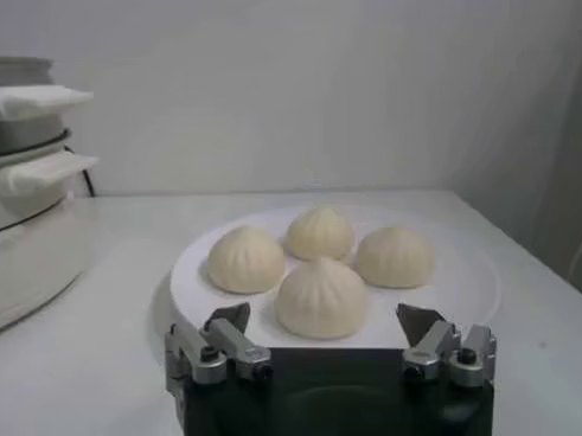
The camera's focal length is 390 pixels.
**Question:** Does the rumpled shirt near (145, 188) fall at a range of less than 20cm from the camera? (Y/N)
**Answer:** I'd need a view that shows the rumpled shirt, and this one doesn't.

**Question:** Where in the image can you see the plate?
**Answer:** (383, 324)

